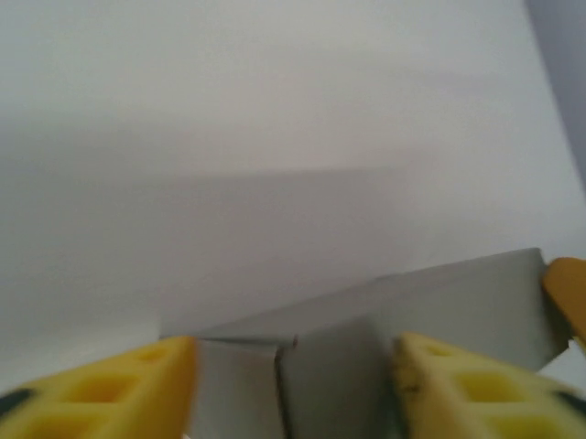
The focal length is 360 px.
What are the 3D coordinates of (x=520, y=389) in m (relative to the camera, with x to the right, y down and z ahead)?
(0.043, 0.032, 0.067)

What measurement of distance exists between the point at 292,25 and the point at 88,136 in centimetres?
16.0

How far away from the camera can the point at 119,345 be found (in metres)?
0.151

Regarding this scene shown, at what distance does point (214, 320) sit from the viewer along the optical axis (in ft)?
0.575

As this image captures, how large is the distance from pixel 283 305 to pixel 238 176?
0.075 meters

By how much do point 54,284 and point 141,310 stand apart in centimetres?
3.6

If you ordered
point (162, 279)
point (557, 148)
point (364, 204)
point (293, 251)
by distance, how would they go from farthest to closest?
point (557, 148), point (364, 204), point (293, 251), point (162, 279)

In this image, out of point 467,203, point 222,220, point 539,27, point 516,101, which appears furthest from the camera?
point 539,27

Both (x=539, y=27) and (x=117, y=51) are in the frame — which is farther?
(x=539, y=27)

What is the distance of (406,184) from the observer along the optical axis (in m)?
0.280

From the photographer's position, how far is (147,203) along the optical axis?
0.169m

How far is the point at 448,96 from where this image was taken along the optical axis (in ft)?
1.133

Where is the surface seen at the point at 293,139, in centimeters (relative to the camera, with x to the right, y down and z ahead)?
(0.2, -5.0, 22.6)

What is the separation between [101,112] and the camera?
16.6 cm

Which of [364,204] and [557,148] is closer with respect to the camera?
[364,204]

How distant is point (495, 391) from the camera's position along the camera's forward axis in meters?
0.072

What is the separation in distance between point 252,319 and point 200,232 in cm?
5.0

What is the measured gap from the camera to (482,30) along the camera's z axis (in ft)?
1.389

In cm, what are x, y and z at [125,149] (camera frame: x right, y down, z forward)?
(-7.7, -3.3, 16.9)

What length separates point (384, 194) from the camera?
0.863 ft

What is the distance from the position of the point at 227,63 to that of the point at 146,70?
49 millimetres

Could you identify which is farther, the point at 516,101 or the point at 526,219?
the point at 516,101

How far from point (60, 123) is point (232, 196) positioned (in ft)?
0.278
